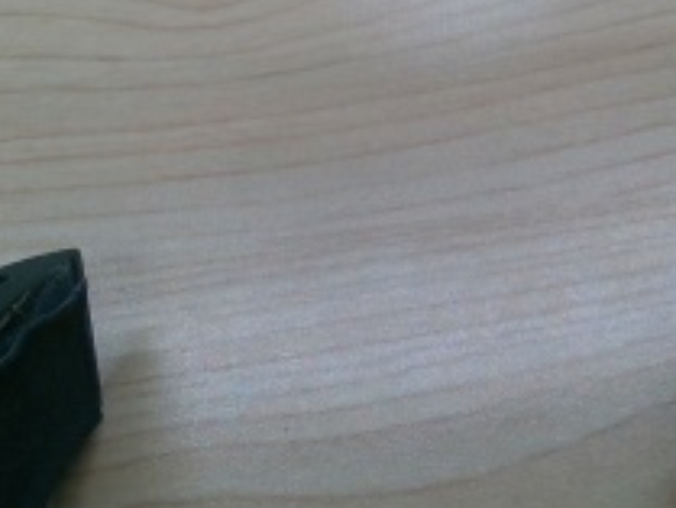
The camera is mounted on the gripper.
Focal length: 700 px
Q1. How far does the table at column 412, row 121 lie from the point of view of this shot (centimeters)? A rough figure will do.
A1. 12 cm

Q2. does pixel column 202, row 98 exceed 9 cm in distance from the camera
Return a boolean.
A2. true

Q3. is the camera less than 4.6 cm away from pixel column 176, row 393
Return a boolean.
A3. false

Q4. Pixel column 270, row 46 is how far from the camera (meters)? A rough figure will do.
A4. 0.12 m

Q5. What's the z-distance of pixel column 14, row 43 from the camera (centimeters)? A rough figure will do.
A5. 12 cm

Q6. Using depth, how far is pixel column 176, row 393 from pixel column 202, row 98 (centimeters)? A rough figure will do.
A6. 5 cm

